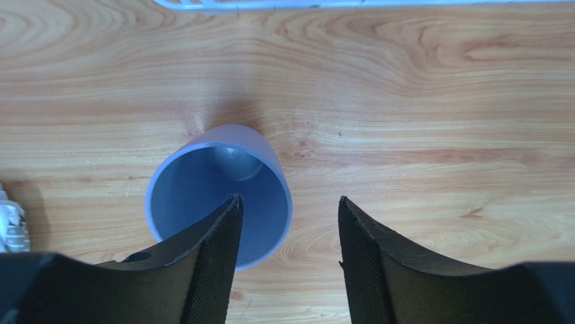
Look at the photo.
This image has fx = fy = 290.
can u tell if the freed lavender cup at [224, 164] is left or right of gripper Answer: Left
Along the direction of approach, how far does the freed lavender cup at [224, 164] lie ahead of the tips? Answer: 3.3 inches
